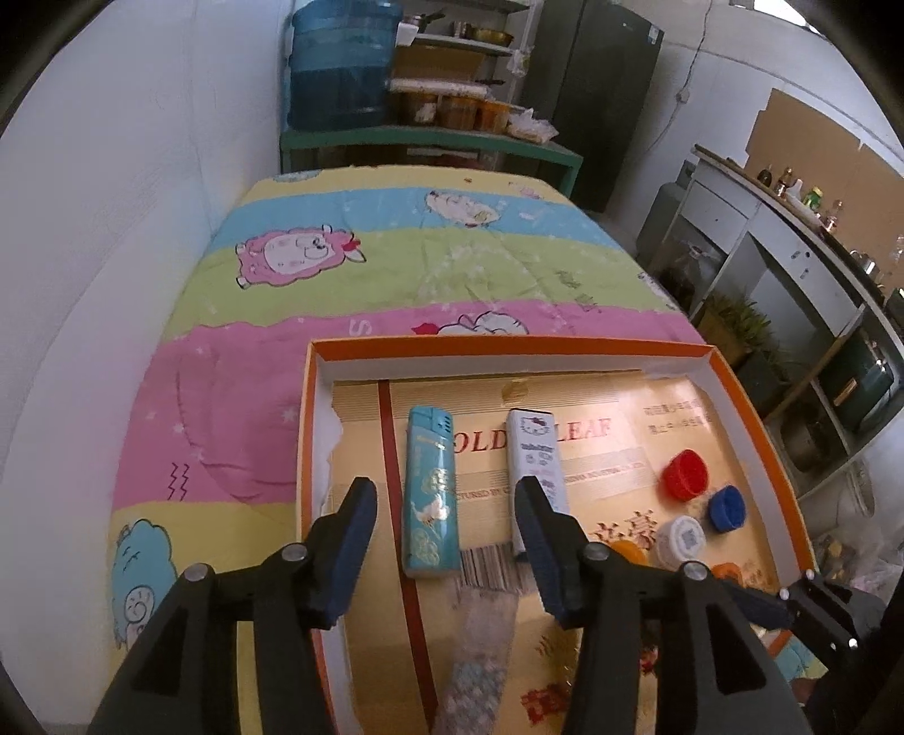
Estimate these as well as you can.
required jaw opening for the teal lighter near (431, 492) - 2.2 cm
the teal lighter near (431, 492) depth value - 14.0 cm
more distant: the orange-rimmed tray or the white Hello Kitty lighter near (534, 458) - the orange-rimmed tray
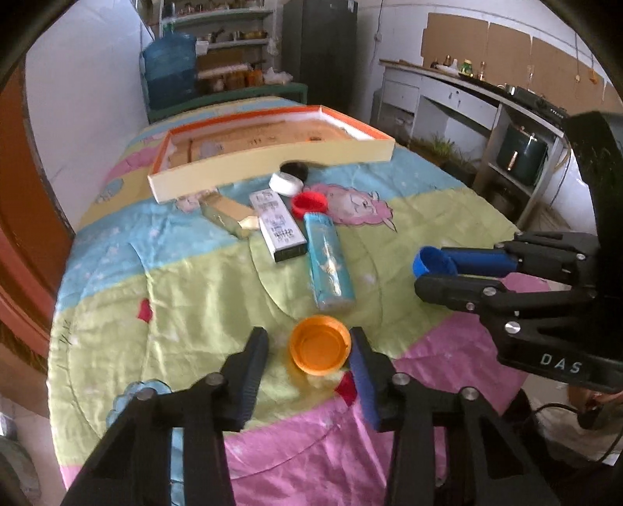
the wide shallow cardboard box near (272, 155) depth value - 22.3 cm
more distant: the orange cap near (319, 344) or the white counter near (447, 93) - the white counter
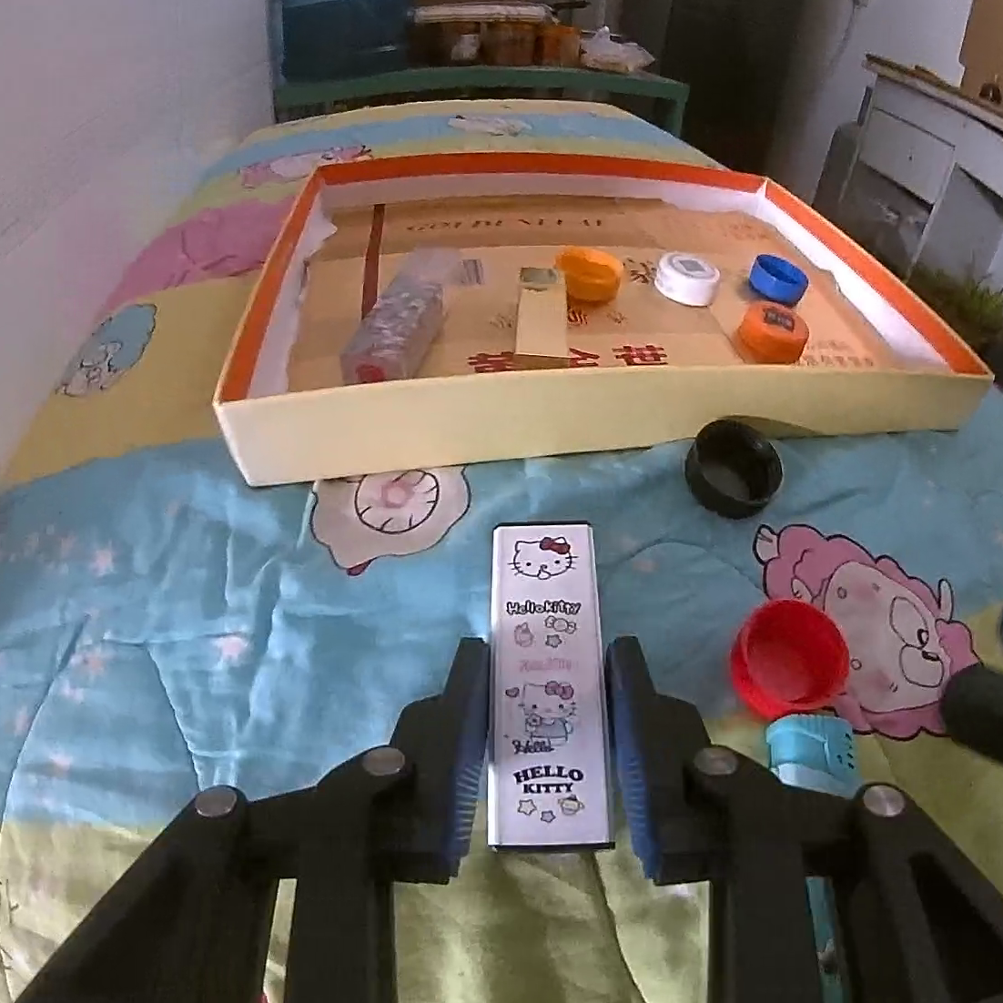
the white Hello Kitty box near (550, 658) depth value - 11.7 cm
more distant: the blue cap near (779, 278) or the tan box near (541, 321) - the blue cap
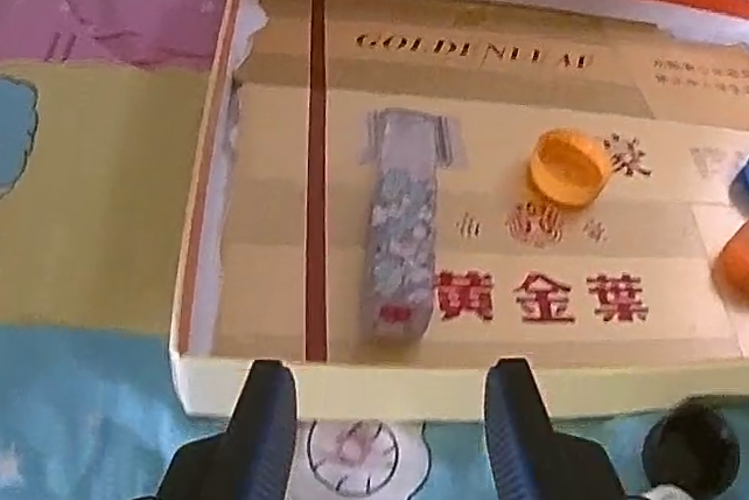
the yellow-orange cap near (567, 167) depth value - 26.5 cm
